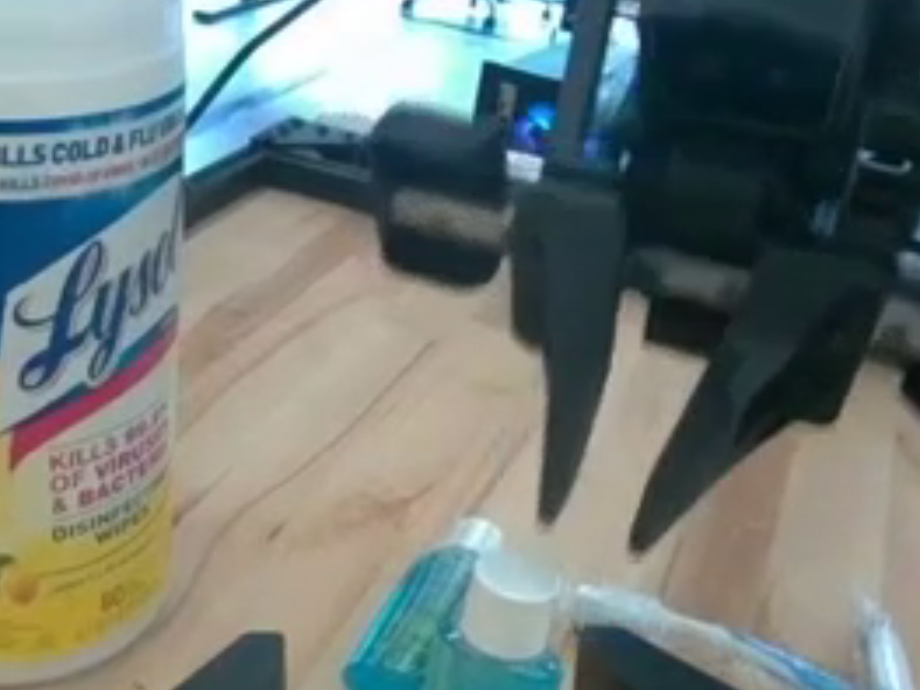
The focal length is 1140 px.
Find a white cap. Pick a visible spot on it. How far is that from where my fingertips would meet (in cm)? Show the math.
Where the fingertips would meet: at (444, 674), depth ≈ 11.0 cm
White cap: at (515, 590), depth ≈ 28.4 cm
Forward = object depth - fingertip depth = 28.4 - 11.0 = 17.4 cm
Right of the fingertips ≈ 3.4 cm
Down from the fingertips ≈ 0.9 cm
Distance = sqrt(forward^2 + right^2 + down^2) = sqrt(17.4^2 + 3.4^2 + 0.9^2) = 17.8 cm
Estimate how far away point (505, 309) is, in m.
0.626
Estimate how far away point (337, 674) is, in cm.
37.8
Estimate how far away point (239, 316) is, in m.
0.590
